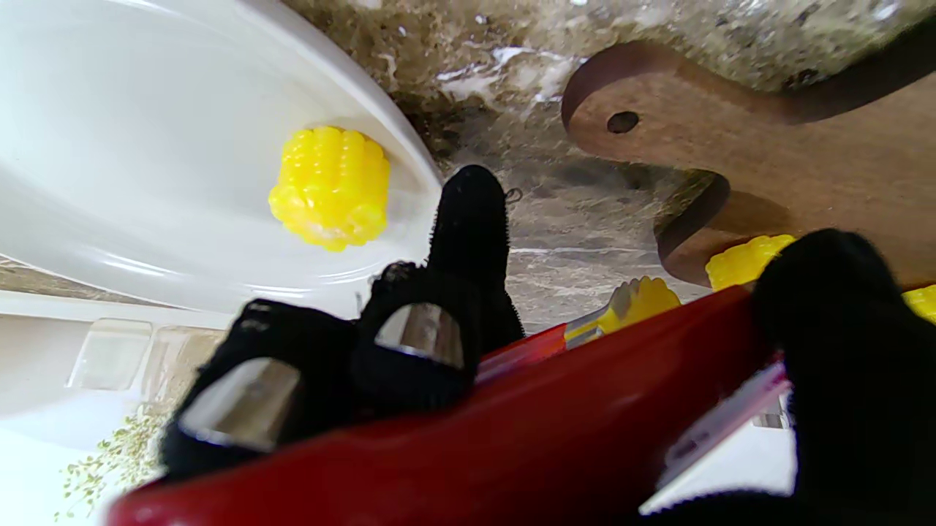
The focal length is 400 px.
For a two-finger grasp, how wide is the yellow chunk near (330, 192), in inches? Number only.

1.6

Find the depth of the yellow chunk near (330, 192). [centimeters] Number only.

14.3

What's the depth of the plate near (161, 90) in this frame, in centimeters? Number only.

14.6

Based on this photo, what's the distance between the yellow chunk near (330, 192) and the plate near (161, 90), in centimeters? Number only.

7.4

